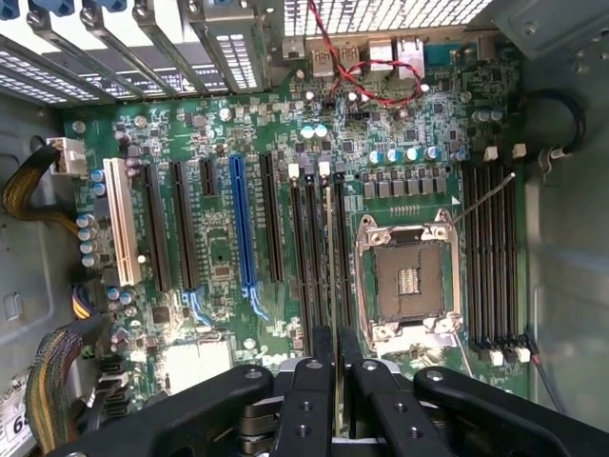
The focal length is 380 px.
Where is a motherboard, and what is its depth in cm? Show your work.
Location: (245, 221)
Endpoints: (80, 238), (522, 218)
Span in pixels = √((522 - 80)² + (238 - 218)²) = 442 px
Real span ≈ 32.0 cm
Depth = focal length · real span / span in pixels = 380 · 32.0 / 442 = 27.5 cm
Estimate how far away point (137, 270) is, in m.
0.263
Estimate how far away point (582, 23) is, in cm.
17.7
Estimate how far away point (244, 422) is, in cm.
9.6
